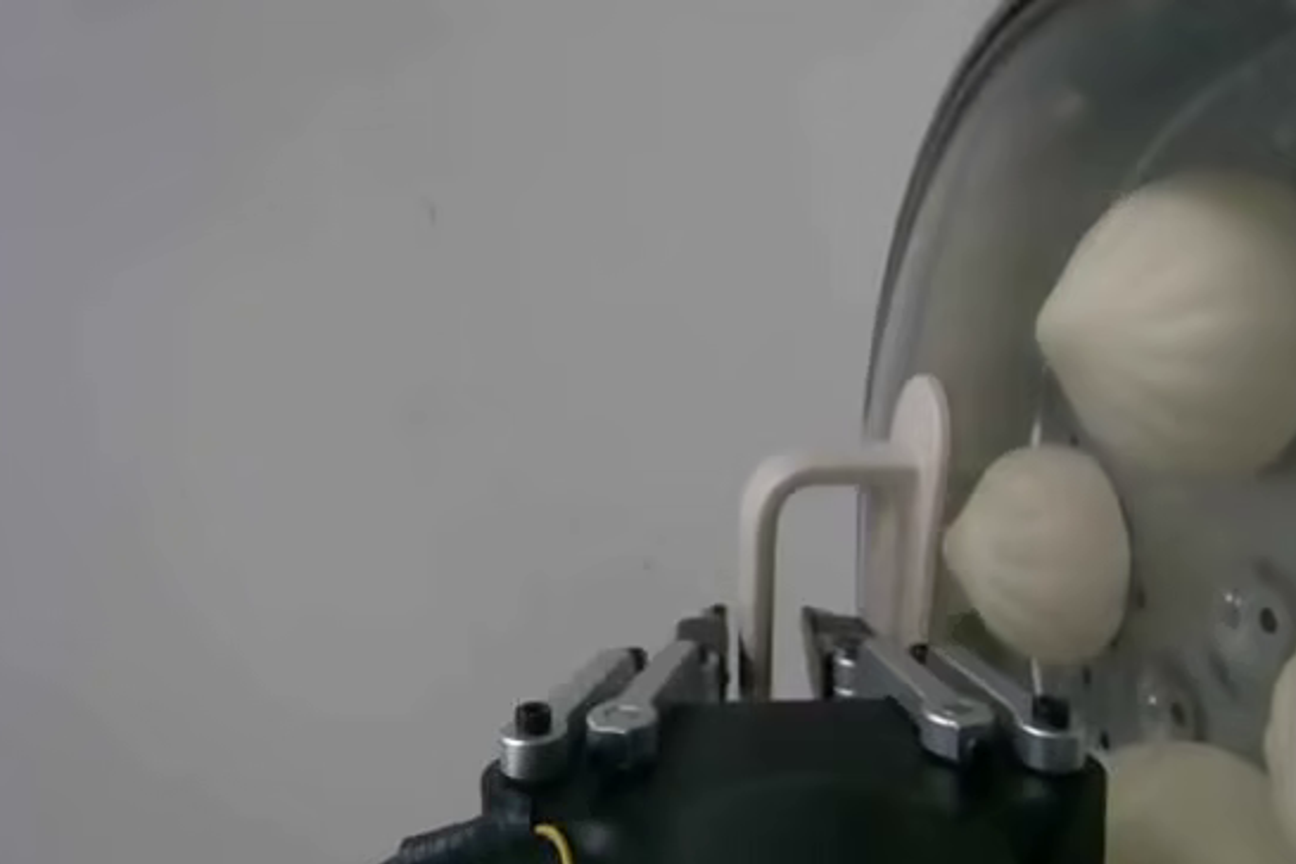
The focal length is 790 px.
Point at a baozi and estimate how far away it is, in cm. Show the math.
Location: (1190, 314)
Endpoints: (1190, 174), (1190, 471)
Size in pixels = 471 - 174 = 297 px
Real size ≈ 7.5 cm
Depth = focal length * real size / size in pixels = 790 * 7.5 / 297 = 19.9 cm
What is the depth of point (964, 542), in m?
0.29
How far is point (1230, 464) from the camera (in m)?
0.20
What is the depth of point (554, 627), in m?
0.54
